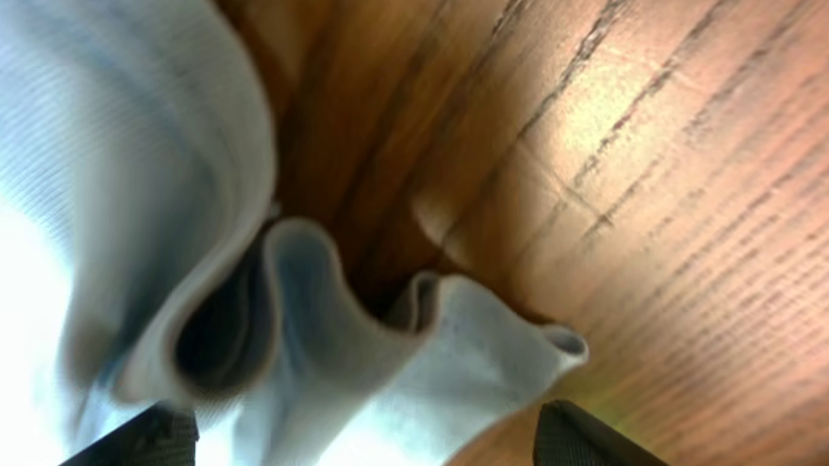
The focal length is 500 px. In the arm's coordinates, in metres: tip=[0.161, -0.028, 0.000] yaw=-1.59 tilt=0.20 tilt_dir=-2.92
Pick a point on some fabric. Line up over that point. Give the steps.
Fabric: at (100, 289)
Where the gripper would land: (363, 415)
Error right in the picture: about -0.044 m
Error up in the picture: about 0.029 m
Picture right, in the arm's axes = (cos(yaw), sin(yaw)) = (cos(-1.59), sin(-1.59)) = (-0.019, -1.000)
Picture up, in the arm's axes = (-sin(yaw), cos(yaw)) = (1.000, -0.019)
Move = error right * picture right + error up * picture up = -0.044 * (-0.019, -1.000) + 0.029 * (1.000, -0.019) = (0.030, 0.043) m
Target = tip + move = (0.161, -0.028) + (0.030, 0.043) = (0.191, 0.015) m
Length of the move = sqrt(0.030^2 + 0.043^2) = 0.052 m
Lined up already (within 0.02 m)? 0.052 >= 0.02, so no
